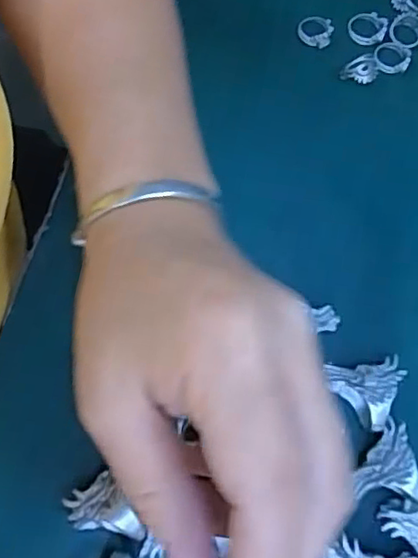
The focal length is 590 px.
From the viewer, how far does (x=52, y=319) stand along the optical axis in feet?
1.017

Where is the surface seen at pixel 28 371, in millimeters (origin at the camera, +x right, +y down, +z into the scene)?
(-86, 40, 308)

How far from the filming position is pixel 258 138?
1.113 ft

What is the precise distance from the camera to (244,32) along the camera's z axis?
34.3 centimetres

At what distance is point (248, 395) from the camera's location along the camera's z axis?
15.6cm

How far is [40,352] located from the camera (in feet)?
1.013

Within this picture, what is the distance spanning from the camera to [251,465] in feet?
0.503

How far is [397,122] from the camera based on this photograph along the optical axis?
1.101ft

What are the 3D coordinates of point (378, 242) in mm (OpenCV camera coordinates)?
(93, -22, 327)

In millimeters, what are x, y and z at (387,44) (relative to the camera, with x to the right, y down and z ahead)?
(112, -145, 342)

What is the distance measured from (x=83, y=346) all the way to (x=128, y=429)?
2.7 centimetres

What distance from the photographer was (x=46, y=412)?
30.5cm

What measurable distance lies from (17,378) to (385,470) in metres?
0.175

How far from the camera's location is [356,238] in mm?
328
